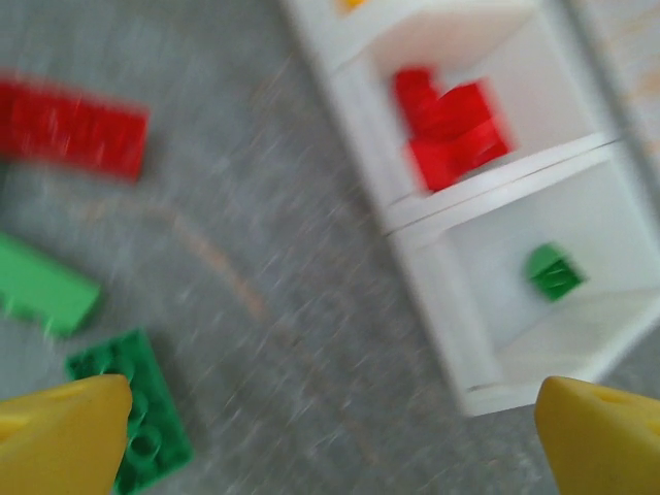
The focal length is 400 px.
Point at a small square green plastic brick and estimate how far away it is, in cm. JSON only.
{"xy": [42, 291], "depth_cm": 16.3}
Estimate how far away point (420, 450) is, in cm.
25.1
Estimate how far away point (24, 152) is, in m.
0.184
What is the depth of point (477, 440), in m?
0.271
